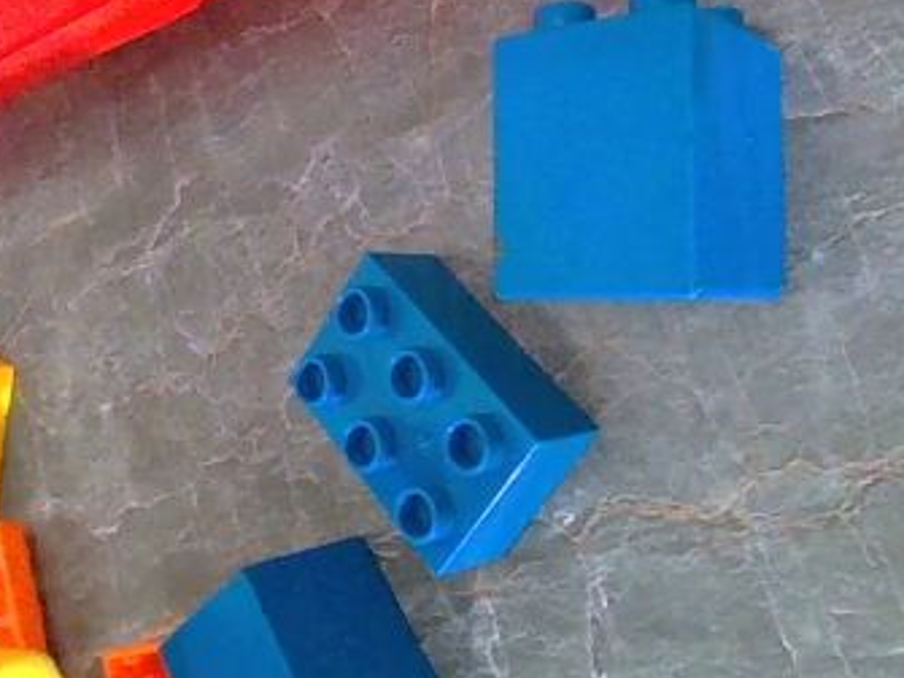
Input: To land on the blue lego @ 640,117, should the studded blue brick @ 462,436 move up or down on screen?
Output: up
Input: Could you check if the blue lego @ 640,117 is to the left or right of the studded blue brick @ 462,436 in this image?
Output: right
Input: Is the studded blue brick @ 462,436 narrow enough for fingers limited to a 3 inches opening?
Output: yep
